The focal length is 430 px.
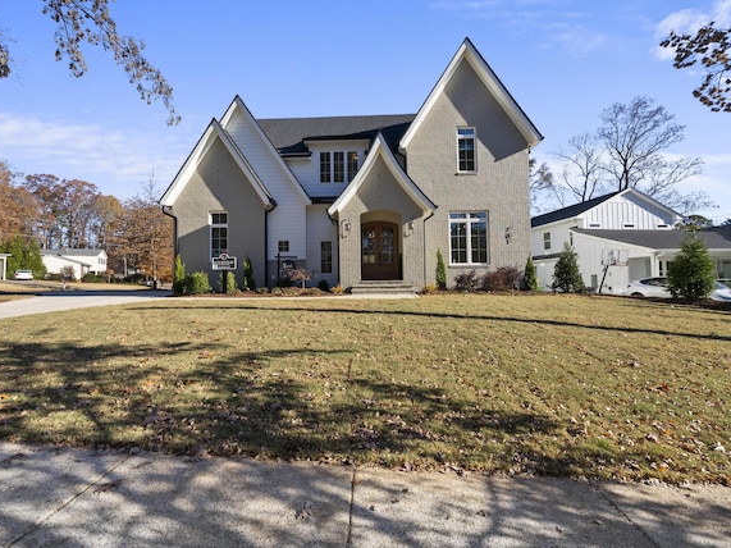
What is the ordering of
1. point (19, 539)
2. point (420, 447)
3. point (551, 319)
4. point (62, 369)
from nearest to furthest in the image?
1. point (19, 539)
2. point (420, 447)
3. point (62, 369)
4. point (551, 319)

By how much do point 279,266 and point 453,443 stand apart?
1486 cm

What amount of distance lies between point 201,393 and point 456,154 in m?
16.1

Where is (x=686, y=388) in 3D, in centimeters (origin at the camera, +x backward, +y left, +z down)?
(-564, -414, 148)

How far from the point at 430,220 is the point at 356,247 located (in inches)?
143

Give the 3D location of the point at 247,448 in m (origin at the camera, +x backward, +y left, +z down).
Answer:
(-3.65, 1.02, 1.51)

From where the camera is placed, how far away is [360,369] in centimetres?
592

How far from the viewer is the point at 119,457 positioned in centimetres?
346

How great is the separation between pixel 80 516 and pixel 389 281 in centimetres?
1486

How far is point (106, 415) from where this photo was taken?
422 cm

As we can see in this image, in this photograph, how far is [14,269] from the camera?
45.9 meters

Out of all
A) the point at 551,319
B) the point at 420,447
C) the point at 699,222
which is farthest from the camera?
the point at 699,222

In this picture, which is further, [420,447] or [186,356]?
[186,356]

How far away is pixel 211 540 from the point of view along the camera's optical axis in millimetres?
2488

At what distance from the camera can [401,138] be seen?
62.3 feet

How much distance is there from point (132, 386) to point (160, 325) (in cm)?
404

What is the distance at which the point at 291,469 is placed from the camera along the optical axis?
3370 millimetres

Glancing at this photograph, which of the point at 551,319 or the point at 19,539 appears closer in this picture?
the point at 19,539

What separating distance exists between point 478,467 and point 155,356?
16.3 ft

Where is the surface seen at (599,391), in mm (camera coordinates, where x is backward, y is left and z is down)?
(-5423, -2920, 1461)

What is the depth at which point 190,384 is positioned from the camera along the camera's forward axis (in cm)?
514

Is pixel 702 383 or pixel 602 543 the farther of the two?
pixel 702 383

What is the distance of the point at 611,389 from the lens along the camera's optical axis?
216 inches
